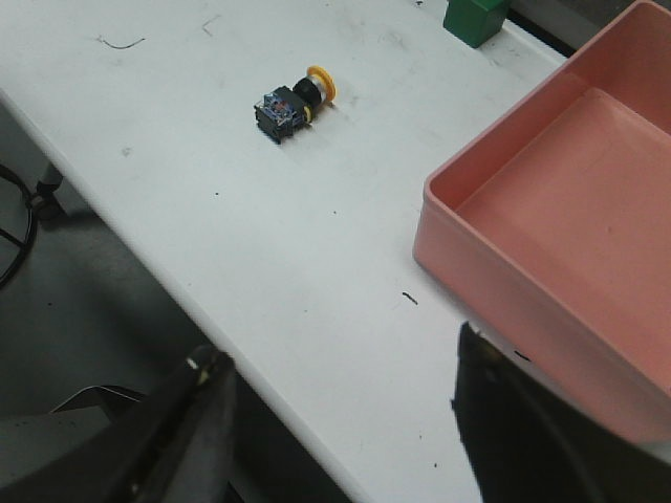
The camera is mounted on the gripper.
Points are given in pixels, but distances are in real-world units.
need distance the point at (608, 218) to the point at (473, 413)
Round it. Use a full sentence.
Measured in 3D, the distance from the point at (608, 218) to the point at (473, 413) is 17 in.
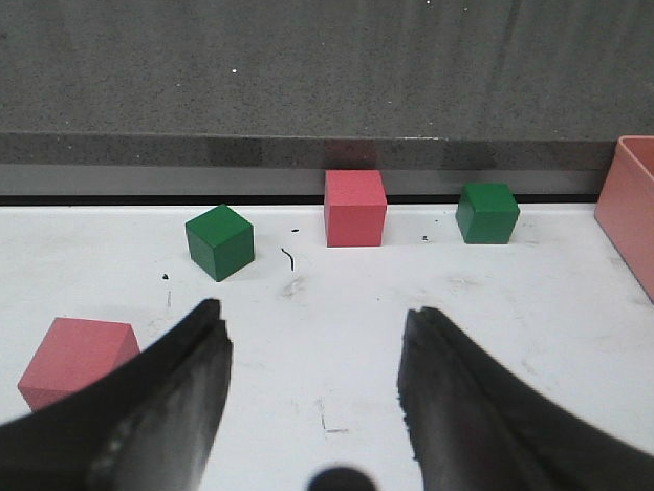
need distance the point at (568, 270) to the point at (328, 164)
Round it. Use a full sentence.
Measured in 3D, the distance from the point at (568, 270) to the point at (328, 164) is 11 in.
